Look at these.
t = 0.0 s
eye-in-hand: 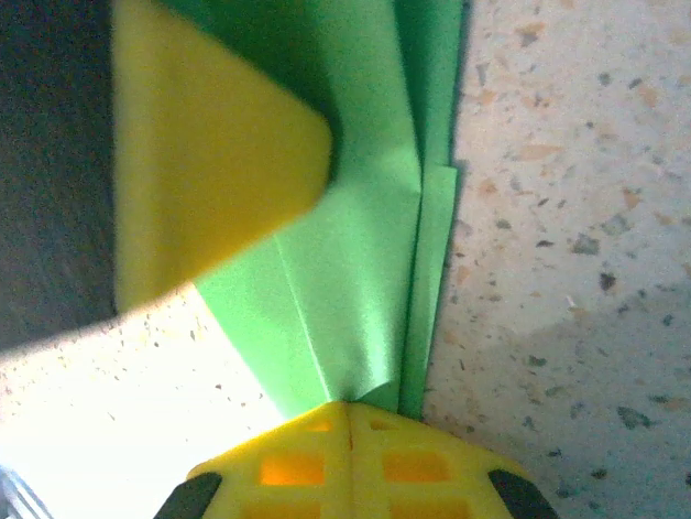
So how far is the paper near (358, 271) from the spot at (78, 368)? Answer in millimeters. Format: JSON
{"estimate_mm": 141}
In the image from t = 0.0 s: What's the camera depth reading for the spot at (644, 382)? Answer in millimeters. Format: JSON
{"estimate_mm": 60}
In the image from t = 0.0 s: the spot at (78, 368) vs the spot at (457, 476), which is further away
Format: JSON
{"estimate": "spot at (78, 368)"}
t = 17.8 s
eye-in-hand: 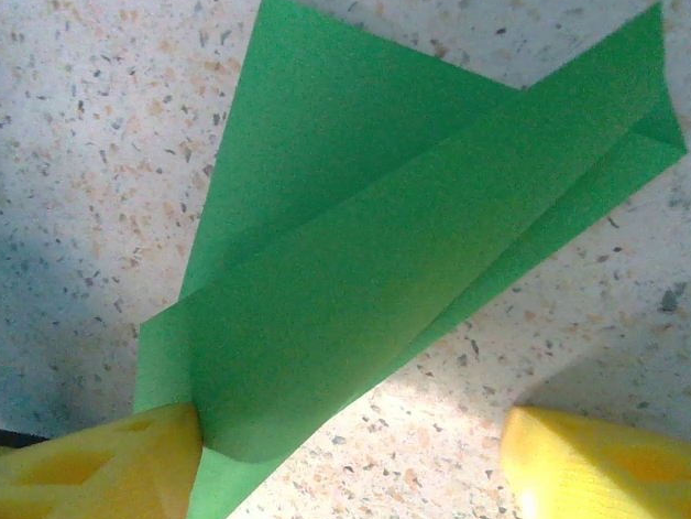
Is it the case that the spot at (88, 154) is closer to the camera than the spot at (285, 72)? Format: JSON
{"estimate": false}
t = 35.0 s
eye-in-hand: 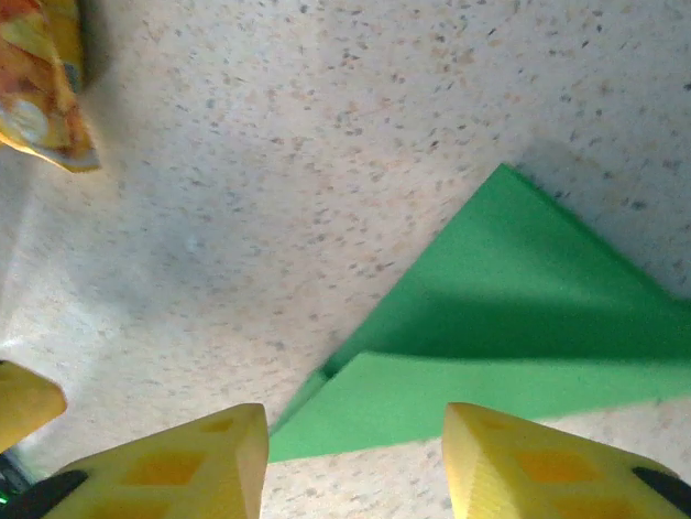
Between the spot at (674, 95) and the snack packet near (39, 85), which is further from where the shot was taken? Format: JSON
{"estimate": "snack packet near (39, 85)"}
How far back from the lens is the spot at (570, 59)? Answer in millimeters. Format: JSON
{"estimate_mm": 125}
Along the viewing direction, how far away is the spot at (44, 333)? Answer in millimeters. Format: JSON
{"estimate_mm": 331}
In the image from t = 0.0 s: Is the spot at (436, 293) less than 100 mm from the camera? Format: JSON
{"estimate": true}
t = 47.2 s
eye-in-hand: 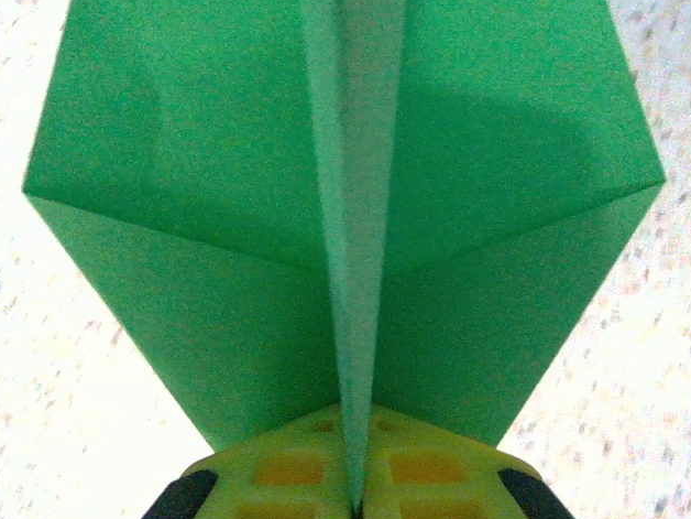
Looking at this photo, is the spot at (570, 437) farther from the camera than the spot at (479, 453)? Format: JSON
{"estimate": true}
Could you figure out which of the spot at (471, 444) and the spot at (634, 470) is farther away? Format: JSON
{"estimate": "spot at (634, 470)"}
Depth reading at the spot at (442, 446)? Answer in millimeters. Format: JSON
{"estimate_mm": 70}
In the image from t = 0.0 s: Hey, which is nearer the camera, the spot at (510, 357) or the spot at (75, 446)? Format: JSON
{"estimate": "spot at (510, 357)"}
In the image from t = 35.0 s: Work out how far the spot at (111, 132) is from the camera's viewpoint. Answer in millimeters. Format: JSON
{"estimate_mm": 246}
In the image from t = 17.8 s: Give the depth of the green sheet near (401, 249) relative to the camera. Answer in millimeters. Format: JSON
{"estimate_mm": 77}
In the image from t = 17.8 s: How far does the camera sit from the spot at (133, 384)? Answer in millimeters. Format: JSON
{"estimate_mm": 133}
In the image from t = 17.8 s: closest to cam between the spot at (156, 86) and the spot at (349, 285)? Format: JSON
{"estimate": "spot at (349, 285)"}
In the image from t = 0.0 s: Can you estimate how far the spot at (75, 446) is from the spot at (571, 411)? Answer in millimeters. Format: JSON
{"estimate_mm": 207}
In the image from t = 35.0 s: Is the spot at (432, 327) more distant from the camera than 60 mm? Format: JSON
{"estimate": true}
